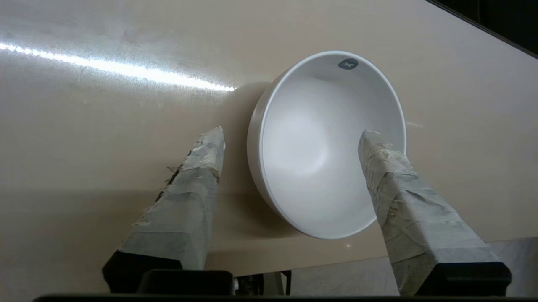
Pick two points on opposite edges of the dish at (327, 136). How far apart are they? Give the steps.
Actual size ≈ 11.3 cm
Edge pixels: (288, 222), (363, 58)
Size in pixels = sqrt((363 - 288)^2 + (222 - 58)^2) = 180 px
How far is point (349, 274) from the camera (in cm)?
145.6
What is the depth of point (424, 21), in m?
0.301
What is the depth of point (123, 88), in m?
0.166
